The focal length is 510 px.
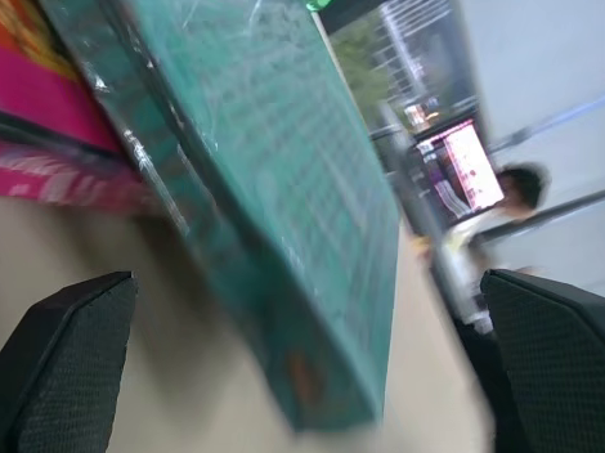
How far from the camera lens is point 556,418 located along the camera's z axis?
0.078 m

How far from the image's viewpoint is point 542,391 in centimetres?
8.2

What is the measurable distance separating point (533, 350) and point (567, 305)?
12mm

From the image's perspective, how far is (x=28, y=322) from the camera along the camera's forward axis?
2.73 inches

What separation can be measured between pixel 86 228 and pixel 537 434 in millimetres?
126

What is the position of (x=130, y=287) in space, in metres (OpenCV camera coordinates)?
(-0.034, 0.012, 0.098)

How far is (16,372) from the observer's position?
60 millimetres

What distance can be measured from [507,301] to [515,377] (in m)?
0.014

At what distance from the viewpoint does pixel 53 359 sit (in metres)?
0.062

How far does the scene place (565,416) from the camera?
0.076 metres

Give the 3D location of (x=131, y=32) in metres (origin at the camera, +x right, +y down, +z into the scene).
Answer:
(-0.040, -0.046, 0.118)

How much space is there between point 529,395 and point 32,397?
7.6cm

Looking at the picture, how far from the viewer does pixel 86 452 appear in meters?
0.072

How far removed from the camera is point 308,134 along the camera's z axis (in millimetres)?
200

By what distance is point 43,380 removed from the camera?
0.195ft

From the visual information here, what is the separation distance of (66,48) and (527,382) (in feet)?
0.429

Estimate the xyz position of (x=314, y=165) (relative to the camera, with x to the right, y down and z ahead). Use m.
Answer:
(0.004, -0.023, 0.191)
